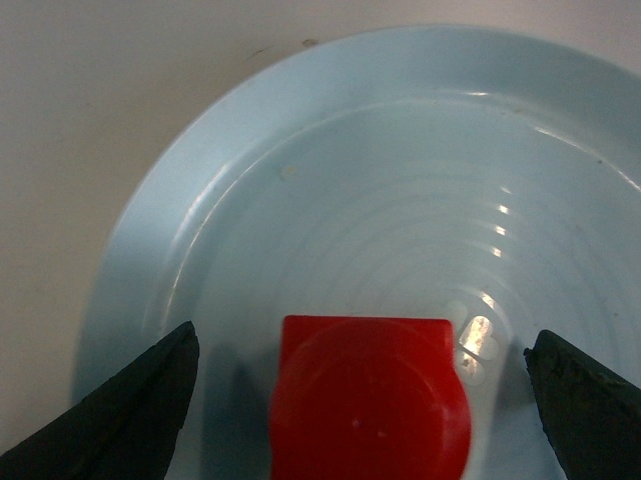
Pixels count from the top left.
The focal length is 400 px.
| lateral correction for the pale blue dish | Left |
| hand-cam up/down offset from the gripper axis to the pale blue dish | 0.017 meters up |
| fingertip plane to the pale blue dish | 0.025 meters |
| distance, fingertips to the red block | 0.036 meters |
